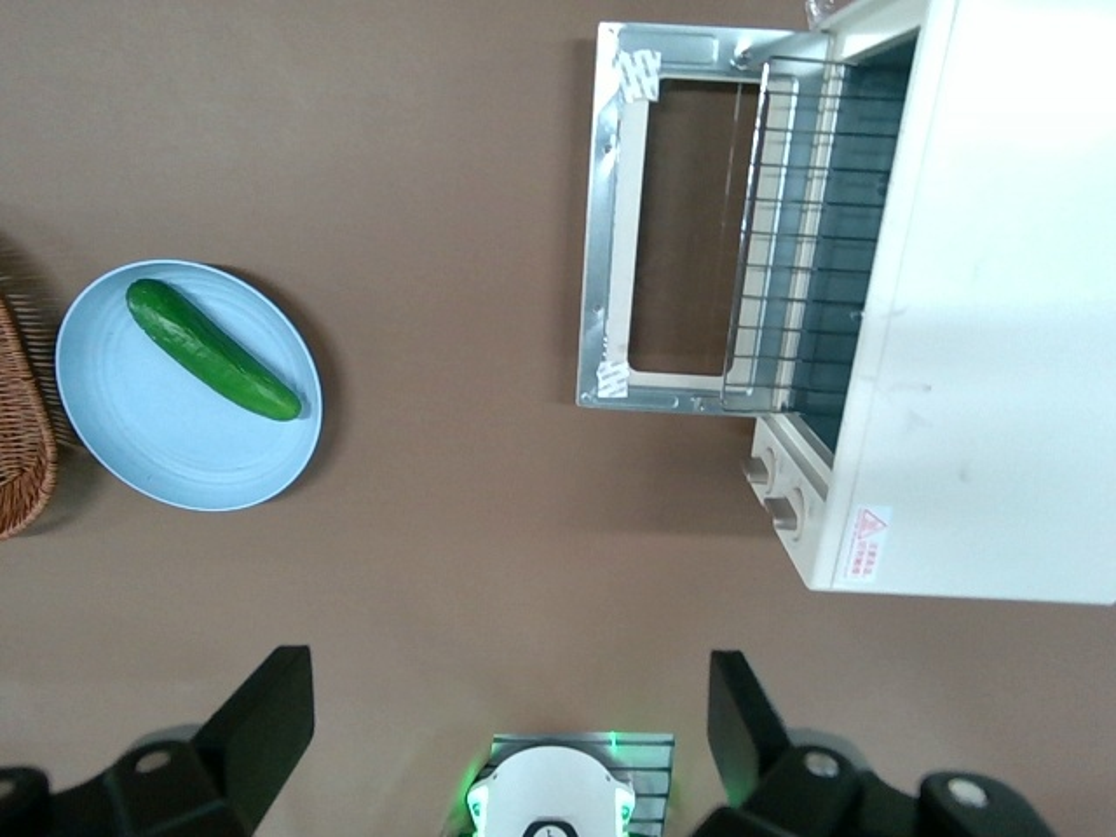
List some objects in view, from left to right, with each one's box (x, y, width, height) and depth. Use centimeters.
brown wicker basket: [0, 298, 58, 241]; 60.5 cm
light blue plate: [56, 260, 267, 251]; 59.9 cm
green cucumber: [126, 279, 176, 141]; 53.6 cm
white toaster oven: [577, 0, 539, 603]; 36.7 cm

